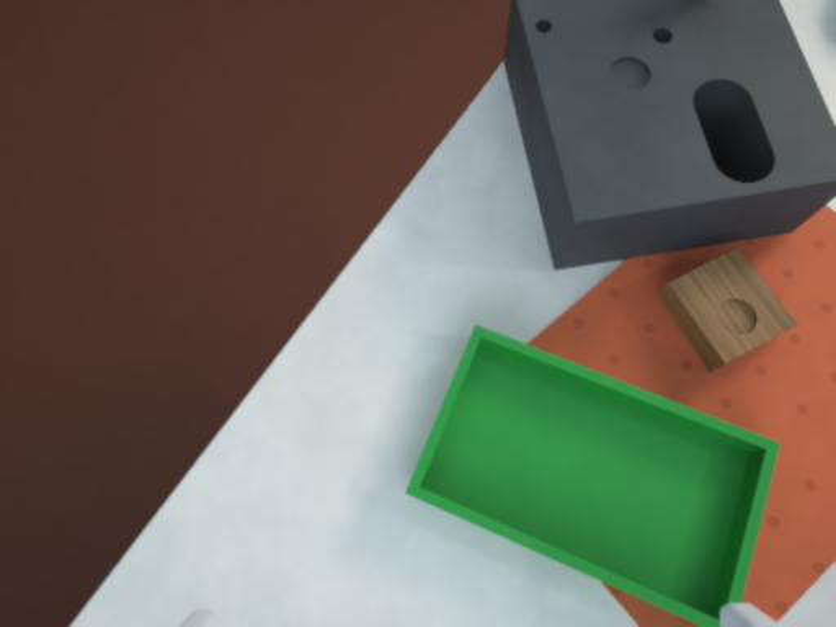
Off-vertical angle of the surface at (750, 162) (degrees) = 0
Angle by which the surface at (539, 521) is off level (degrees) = 0
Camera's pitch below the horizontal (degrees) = 71
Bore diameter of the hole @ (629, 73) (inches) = 1
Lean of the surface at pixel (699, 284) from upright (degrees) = 90
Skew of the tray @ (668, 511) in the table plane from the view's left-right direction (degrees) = 23
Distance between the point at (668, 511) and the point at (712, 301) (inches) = 5
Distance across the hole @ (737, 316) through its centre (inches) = 1
